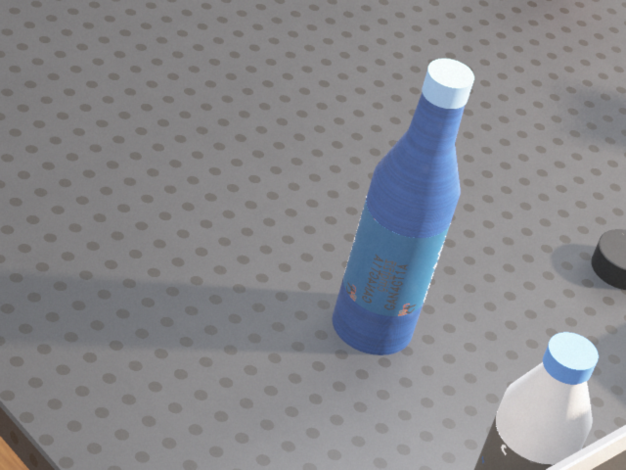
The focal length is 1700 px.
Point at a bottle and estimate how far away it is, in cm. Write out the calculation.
Pixel: (544, 410)
Edge pixels: (505, 393), (589, 427)
Size in the image = √((589 − 505)² + (427 − 393)²) = 91 px
Actual size ≈ 5.4 cm
Depth = focal length × actual size / size in the image = 1700 × 5.4 / 91 = 100.9 cm
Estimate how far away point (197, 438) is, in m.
1.12
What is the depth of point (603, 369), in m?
1.25
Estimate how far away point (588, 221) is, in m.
1.38
